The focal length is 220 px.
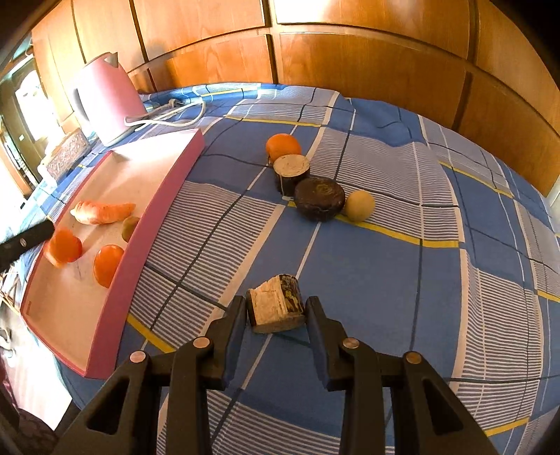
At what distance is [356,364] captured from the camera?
6.5 centimetres

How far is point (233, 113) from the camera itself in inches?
12.84

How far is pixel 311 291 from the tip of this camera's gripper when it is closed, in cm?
2.9

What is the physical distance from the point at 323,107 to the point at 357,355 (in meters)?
0.331

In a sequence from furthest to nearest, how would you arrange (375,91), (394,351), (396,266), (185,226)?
1. (375,91)
2. (185,226)
3. (396,266)
4. (394,351)

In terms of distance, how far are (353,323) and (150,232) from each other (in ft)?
0.593

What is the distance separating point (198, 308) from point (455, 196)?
10.31 inches

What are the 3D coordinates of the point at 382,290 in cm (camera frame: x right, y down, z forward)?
(7.7, 3.4, 13.9)

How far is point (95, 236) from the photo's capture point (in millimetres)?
191

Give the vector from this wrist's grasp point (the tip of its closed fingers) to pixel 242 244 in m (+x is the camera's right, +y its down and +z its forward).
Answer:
(-0.028, -0.036, 0.042)

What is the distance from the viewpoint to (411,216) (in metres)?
0.175

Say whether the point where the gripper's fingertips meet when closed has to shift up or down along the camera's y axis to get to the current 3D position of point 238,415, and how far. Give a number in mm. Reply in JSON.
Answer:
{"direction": "down", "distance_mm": 67}

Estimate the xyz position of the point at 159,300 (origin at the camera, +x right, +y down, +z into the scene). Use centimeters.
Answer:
(-9.0, 4.4, 14.5)

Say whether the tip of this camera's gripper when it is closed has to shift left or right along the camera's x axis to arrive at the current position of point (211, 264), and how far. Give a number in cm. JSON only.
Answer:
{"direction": "left", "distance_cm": 5.1}

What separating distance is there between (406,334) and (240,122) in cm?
34.7

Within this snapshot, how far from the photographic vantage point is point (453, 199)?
16.2cm

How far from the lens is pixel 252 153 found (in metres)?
0.248

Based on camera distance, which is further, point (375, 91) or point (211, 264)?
point (375, 91)

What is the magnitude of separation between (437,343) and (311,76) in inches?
18.36

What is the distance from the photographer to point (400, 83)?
26.8cm

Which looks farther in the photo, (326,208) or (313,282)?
(326,208)

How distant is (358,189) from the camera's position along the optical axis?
0.202 meters

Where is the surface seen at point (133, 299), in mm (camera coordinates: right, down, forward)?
(-118, 46, 146)

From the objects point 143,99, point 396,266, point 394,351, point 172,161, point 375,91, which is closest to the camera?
point 394,351

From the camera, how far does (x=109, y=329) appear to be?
0.373ft

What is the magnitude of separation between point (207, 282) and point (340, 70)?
0.427 metres

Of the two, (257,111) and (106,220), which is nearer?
(106,220)
